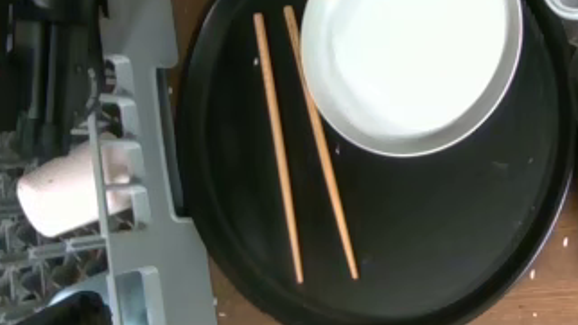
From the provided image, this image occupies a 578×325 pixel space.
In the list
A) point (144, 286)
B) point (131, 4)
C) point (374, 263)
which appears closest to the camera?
point (374, 263)

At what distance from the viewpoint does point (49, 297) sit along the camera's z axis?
653 millimetres

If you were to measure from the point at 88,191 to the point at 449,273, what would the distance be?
312 millimetres

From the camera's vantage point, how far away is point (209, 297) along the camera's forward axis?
570 millimetres

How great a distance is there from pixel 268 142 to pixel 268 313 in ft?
0.480

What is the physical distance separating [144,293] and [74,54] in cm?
24.6

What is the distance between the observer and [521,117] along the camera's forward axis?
401mm

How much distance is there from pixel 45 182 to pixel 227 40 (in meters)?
0.198

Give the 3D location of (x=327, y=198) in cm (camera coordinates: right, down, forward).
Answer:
(3.5, 3.0, 49.8)

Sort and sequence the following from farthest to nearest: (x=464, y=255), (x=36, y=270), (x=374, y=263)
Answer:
(x=36, y=270)
(x=374, y=263)
(x=464, y=255)

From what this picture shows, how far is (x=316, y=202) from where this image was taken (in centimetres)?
50.4

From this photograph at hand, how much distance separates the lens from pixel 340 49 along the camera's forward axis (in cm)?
48.5

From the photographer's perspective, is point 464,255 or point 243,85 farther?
point 243,85

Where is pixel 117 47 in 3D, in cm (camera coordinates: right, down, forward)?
(-15.0, -10.4, 54.5)

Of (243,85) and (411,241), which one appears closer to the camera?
(411,241)

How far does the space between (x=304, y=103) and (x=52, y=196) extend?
0.229 m

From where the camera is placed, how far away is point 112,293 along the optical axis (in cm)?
50.3

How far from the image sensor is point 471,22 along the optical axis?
1.377ft

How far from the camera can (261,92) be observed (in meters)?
0.537

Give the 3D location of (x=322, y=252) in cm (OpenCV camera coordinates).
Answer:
(3.0, 7.5, 50.2)

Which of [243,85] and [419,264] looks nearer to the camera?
[419,264]

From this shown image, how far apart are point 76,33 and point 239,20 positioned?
8.59 inches

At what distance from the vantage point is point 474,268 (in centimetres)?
42.4
